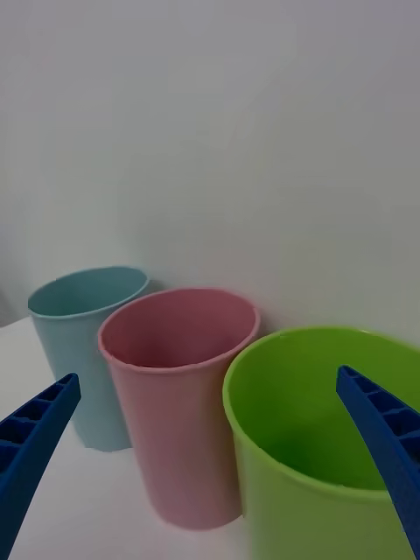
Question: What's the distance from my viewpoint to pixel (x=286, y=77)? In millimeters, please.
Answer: About 291mm.

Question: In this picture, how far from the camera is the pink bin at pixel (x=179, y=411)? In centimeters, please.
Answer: The camera is 30.2cm from the pink bin at pixel (x=179, y=411).

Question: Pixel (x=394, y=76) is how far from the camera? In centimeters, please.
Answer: It's about 24.3cm away.

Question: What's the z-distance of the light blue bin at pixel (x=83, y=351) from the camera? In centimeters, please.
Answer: Its depth is about 40.4cm.

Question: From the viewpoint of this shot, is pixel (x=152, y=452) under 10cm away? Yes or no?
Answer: no

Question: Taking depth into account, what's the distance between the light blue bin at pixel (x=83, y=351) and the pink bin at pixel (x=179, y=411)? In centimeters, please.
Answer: That's roughly 16.2cm.

